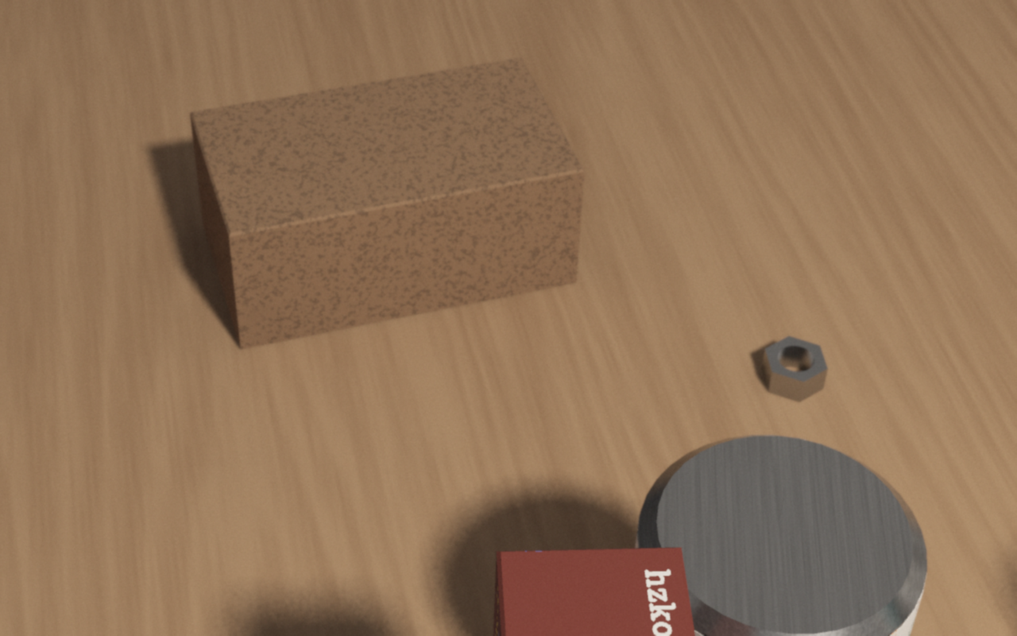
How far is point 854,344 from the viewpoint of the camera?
62.6 cm

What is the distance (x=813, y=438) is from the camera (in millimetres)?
593

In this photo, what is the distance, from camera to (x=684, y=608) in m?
0.342

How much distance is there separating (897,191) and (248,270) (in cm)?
25.7

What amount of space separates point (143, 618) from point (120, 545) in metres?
0.029

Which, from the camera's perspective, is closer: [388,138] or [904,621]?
[904,621]

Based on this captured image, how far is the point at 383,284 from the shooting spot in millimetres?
615

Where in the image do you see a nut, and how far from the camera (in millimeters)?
(797,358), 614 millimeters

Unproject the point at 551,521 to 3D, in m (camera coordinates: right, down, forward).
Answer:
(0.014, 0.064, 0.564)

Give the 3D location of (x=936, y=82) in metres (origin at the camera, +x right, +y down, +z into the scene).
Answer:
(0.177, -0.098, 0.741)

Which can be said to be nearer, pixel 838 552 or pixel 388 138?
pixel 838 552

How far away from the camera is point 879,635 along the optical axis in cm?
39.0

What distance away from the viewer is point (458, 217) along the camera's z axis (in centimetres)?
60.5

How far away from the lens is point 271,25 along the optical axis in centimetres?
75.7

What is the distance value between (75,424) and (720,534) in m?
0.265

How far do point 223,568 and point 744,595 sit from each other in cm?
20.9

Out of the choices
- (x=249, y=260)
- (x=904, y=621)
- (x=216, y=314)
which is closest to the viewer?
(x=904, y=621)

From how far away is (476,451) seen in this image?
0.585m
